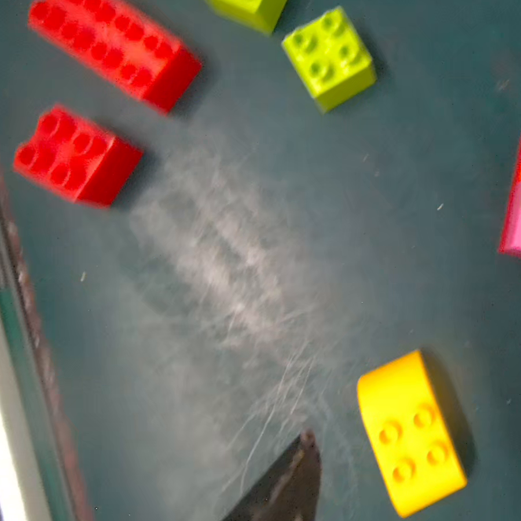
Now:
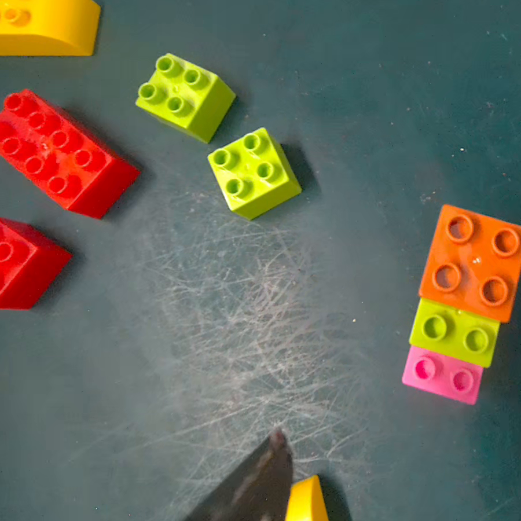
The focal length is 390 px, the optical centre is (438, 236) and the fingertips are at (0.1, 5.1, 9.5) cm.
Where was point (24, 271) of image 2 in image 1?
[104, 164]
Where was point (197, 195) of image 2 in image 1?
[265, 88]
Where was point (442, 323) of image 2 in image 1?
out of view
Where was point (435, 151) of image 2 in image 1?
[506, 38]
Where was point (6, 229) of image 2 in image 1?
[78, 121]
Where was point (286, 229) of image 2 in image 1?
[362, 121]
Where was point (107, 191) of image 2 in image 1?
[175, 83]
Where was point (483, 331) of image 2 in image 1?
out of view
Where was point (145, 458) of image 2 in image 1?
[248, 345]
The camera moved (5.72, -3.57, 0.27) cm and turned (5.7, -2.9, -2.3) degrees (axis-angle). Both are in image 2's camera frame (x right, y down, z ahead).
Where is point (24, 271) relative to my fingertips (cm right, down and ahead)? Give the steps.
Same point in image 1: (104, 164)
Lens distortion: small
Corrected for the turn = (104, 164) rotated by (-5.7, 2.9, 2.3) degrees = (143, 193)
Parallax in x = 143 - 24 = 119 px
Pixels from centre = 143 - 438 = -295 px
Depth = (focal length * move right - pixels from centre * move ahead) / parallax = (390 * 5.72 - (-295) * 0.27) / 119 = (2230.8 - (-79.65)) / 119 = 2310.45 / 119 = 19.4 cm
Right of the camera = (x - centre x) * depth / focal length = (24 - 438) * 19.4 / 390 = -20.6 cm
Down from the camera = (y - centre y) * depth / focal length = (271 - 236) * 19.4 / 390 = 1.7 cm
Offset = (right, down, depth) - fingertips = (-20.6, 1.7, 19.4) - (0.1, 5.1, 9.5) = (-20.7, -3.4, 9.9) cm
Between the fingers? no
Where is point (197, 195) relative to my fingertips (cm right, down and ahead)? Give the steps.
Same point in image 1: (265, 88)
Lens distortion: small
Corrected for the turn = (265, 88) rotated by (-5.7, 2.9, 2.3) degrees = (298, 127)
Parallax in x = 298 - 197 = 101 px
Pixels from centre = 298 - 438 = -140 px
Depth = (focal length * move right - pixels from centre * move ahead) / parallax = (390 * 5.72 - (-140) * 0.27) / 101 = (2230.8 - (-37.8)) / 101 = 2268.6 / 101 = 22.5 cm
Right of the camera ~ -14.0 cm
Down from the camera ~ -2.2 cm
Offset = (right, down, depth) - fingertips = (-14.0, -2.2, 22.5) - (0.1, 5.1, 9.5) = (-14.1, -7.3, 13.0) cm
Between the fingers? no
